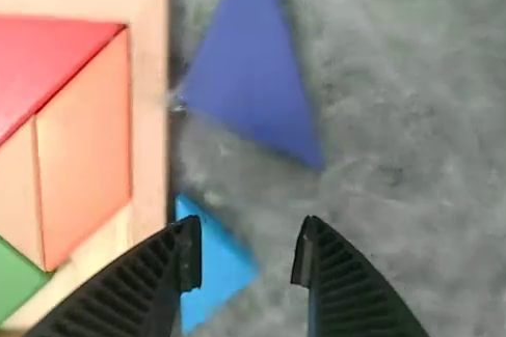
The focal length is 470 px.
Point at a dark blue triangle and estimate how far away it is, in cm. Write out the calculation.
Pixel: (243, 83)
Endpoints: (184, 81), (293, 51)
Span in the image = √((293 − 184)² + (81 − 51)²) = 113 px
Physical span ≈ 3.2 cm
Depth = focal length × physical span ÷ span in the image = 470 × 3.2 ÷ 113 = 13.3 cm
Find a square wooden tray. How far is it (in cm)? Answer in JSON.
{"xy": [136, 3], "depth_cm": 12.4}
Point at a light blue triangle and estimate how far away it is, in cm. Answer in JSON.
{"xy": [229, 268], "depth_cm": 15.0}
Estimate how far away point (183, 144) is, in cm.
14.4
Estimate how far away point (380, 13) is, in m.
0.136
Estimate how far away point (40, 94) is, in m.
0.131
